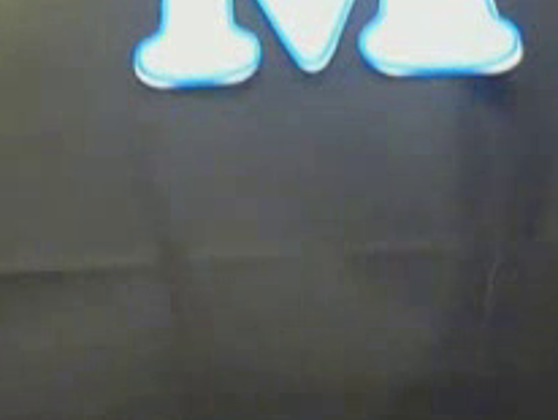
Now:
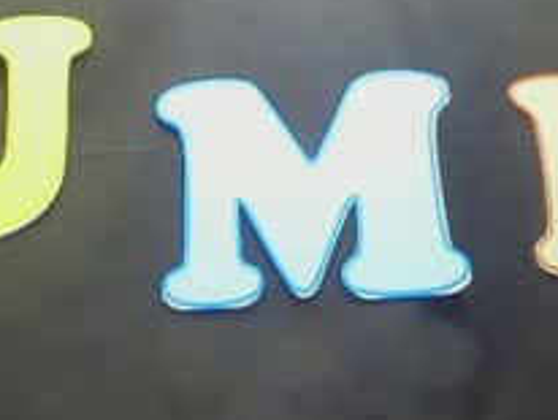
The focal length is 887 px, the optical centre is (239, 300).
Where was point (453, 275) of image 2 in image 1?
[498, 49]
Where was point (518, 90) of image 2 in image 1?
out of view
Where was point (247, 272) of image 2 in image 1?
[241, 39]
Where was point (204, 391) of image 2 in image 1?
[187, 189]
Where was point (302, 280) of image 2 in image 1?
[309, 50]
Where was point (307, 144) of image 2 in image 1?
out of view
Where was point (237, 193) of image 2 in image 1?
out of view
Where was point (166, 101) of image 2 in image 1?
out of view
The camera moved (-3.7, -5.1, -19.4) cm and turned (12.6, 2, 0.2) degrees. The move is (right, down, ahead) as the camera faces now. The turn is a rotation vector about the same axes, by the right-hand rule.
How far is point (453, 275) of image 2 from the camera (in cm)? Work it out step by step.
Same point in image 1: (498, 49)
Lens distortion: too large to triangulate
Depth ≈ 104.2 cm
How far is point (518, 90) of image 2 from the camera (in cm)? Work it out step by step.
Same point in image 1: out of view, so can't triangulate
Depth ≈ 108.1 cm
